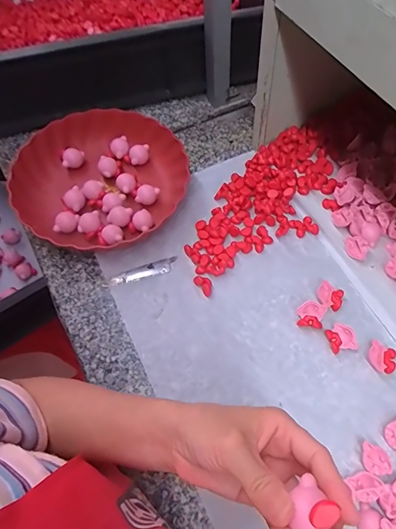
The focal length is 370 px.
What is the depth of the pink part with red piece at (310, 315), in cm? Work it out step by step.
Edge pixels: (296, 311), (326, 311)
Real span across the line of sight: about 3.9 cm
Span in the image = 326 - 296 = 30 px
Distance from the camera = focal length * real span / span in the image = 370 * 3.9 / 30 = 48.1 cm
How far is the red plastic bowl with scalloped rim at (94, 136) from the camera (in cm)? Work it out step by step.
Edge pixels: (7, 181), (189, 181)
Real span across the line of sight: about 27.0 cm
Span in the image = 189 - 7 = 182 px
Distance from the camera = focal length * real span / span in the image = 370 * 27.0 / 182 = 54.9 cm
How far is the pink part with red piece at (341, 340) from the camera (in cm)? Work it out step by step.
Edge pixels: (336, 323), (344, 349)
Real span across the line of sight: about 3.5 cm
Span in the image = sqrt((344 - 336)^2 + (349 - 323)^2) = 27 px
Distance from the camera = focal length * real span / span in the image = 370 * 3.5 / 27 = 48.0 cm
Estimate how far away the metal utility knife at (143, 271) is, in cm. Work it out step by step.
Edge pixels: (108, 282), (174, 261)
Real span across the line of sight: about 9.5 cm
Span in the image = sqrt((174 - 108)^2 + (282 - 261)^2) = 69 px
Distance from the camera = focal length * real span / span in the image = 370 * 9.5 / 69 = 50.9 cm
